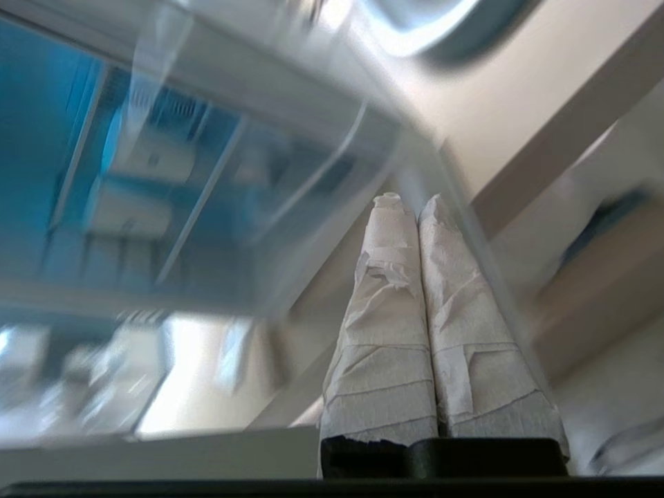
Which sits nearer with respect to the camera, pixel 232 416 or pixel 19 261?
pixel 19 261

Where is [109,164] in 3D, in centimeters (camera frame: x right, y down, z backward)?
(-26.0, -10.0, -55.6)

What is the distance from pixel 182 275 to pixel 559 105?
0.52 m

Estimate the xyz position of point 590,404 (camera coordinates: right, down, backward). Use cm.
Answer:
(70.4, 42.6, -115.1)

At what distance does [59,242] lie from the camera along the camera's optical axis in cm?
58.4

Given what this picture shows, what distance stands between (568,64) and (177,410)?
40.78 inches

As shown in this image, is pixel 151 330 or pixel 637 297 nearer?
pixel 637 297

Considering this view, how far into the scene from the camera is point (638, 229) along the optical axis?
30.04 inches

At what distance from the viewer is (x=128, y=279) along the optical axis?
1.973 ft

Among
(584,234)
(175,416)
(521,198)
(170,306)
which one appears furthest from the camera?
(175,416)

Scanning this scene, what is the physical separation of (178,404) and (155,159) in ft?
2.34

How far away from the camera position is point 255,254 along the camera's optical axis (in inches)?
29.13

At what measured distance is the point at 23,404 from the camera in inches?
46.77

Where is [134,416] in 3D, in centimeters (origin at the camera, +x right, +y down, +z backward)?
(-52.8, 45.3, -126.1)

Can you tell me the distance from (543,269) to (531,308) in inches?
4.23

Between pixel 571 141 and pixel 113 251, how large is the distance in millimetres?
570

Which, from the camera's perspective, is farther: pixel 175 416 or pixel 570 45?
pixel 175 416

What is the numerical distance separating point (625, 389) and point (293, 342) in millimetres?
927

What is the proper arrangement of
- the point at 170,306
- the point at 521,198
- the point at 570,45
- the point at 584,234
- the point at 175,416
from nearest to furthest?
the point at 570,45, the point at 521,198, the point at 170,306, the point at 584,234, the point at 175,416

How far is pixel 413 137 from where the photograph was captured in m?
0.49

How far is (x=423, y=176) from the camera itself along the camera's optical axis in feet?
1.55

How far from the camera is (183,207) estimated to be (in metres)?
0.62

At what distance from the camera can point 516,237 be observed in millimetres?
759
